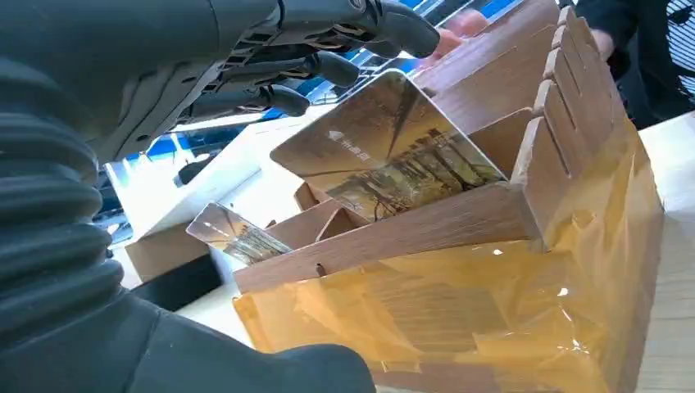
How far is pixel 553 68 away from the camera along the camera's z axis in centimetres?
10.7
